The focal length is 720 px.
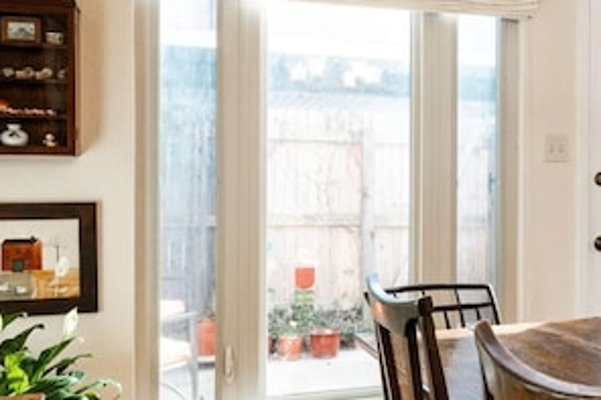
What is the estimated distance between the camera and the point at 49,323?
2.55m

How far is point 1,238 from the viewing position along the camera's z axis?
2513 mm

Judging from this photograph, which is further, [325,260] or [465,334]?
[325,260]

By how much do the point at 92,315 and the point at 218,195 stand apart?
57 cm

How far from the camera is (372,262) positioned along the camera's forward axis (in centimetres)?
281

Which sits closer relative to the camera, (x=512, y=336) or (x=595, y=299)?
(x=512, y=336)

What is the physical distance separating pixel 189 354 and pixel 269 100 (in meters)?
0.96

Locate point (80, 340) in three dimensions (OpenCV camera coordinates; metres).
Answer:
(-0.71, 0.47, 2.56)

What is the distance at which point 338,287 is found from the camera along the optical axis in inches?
110

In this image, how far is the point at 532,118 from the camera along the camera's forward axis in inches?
111

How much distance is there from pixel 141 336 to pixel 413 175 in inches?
45.2

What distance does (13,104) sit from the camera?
250 cm

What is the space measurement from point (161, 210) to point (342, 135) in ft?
2.33

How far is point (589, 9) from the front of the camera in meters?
2.87

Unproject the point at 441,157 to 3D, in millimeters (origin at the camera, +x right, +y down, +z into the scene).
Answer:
(560, -169, 2787)

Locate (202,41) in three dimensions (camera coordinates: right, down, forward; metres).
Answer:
(-0.34, -0.56, 2.67)

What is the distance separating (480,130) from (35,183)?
1.61 metres

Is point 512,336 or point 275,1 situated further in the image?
point 275,1

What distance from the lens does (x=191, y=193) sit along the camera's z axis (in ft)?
8.78

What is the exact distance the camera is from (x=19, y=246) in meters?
2.52

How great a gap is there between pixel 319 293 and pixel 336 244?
0.20 m
